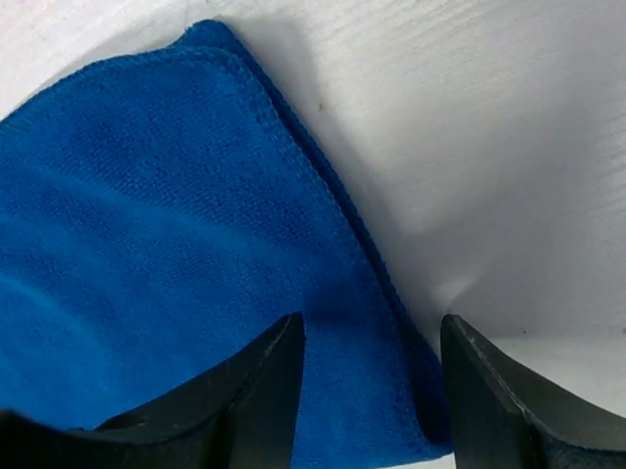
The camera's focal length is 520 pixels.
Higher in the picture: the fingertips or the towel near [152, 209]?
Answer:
The towel near [152, 209]
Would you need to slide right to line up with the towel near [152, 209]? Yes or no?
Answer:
No
